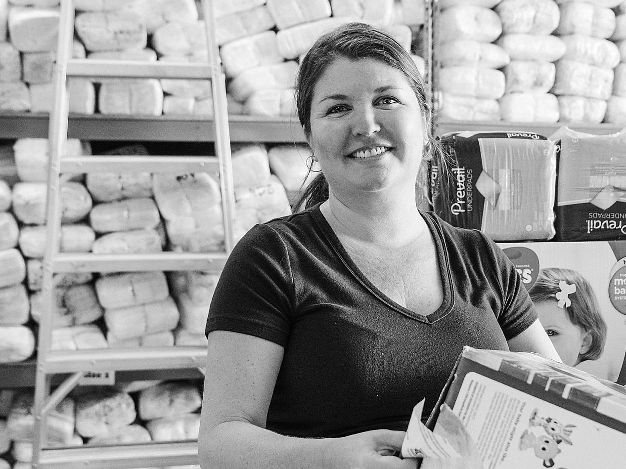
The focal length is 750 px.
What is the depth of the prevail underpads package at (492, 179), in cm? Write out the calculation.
Edges: (430, 186), (555, 186)
Real span ≈ 29.1 cm
Apparent span = 555 - 430 = 125 px
Distance from the camera = focal length * real span / apparent span = 750 * 29.1 / 125 = 174.6 cm
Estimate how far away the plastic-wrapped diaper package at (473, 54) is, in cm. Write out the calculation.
Edges: (436, 52), (509, 55)
Real span ≈ 22.2 cm
Apparent span = sqrt((509 - 436)^2 + (55 - 52)^2) = 73 px
Distance from the camera = focal length * real span / apparent span = 750 * 22.2 / 73 = 228.1 cm
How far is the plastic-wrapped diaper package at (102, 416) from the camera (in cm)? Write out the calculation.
Edges: (75, 413), (136, 413)
Real span ≈ 17.4 cm
Apparent span = 136 - 75 = 61 px
Distance from the camera = focal length * real span / apparent span = 750 * 17.4 / 61 = 213.9 cm
